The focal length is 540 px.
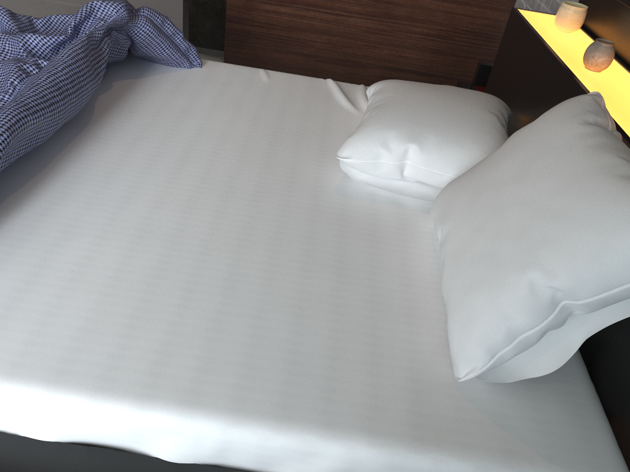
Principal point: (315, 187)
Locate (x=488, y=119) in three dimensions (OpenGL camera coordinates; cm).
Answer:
(46, 18, -144)

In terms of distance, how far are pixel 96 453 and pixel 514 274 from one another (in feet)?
2.38

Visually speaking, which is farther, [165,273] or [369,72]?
[369,72]

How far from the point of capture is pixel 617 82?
1.38m

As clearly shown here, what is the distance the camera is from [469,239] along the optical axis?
1004mm

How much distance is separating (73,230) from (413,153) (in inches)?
31.5

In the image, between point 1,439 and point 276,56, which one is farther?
point 276,56

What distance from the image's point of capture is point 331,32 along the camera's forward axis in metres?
2.99

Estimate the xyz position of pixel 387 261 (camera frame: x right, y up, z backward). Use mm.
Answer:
(158, -162, -1188)

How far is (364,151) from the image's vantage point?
1357mm

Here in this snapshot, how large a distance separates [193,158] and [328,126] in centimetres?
46

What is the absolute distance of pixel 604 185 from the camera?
859 millimetres

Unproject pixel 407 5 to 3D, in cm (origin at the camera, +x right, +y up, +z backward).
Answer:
(49, 97, -288)

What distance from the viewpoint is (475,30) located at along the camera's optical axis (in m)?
2.92

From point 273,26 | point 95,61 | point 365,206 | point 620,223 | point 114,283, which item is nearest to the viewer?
point 620,223

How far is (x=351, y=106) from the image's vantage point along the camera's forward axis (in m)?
1.83

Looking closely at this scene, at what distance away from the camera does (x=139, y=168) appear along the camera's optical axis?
4.46 feet

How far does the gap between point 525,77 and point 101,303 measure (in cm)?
138

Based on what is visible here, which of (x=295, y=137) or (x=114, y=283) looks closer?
(x=114, y=283)

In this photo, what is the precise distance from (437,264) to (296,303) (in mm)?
348

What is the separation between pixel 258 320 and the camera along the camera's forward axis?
1.00 m

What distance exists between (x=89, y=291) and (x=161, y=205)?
0.96ft

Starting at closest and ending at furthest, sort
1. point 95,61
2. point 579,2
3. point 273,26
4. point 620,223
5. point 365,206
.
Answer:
point 620,223 < point 365,206 < point 95,61 < point 579,2 < point 273,26
